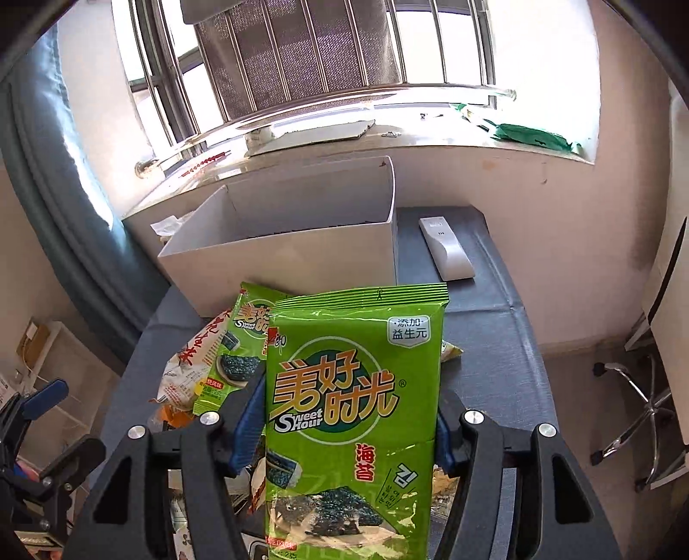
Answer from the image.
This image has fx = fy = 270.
### How far is pixel (252, 447) from where the picture was taken? Answer in a sentence.
I'd say 8.0 cm.

### From the viewpoint of this shot, is pixel (250, 271) under 50 cm away? Reply YES or NO.
YES

### Estimate how far from the lens the green seaweed packet seen at (353, 413) is. Tell me briefly.
8.9 cm, roughly.

### what is distance of the white remote seen at (445, 247) to the camera
Answer in a sentence.
The white remote seen at (445, 247) sits about 32.6 cm away.

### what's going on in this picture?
a gripper is holding a green snack packet over a table with a blue-grey cover, with more snack packets, an open white box and a barred window behind it.

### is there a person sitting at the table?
no, nobody's there

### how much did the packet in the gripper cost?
i can't tell what it cost from the photo.

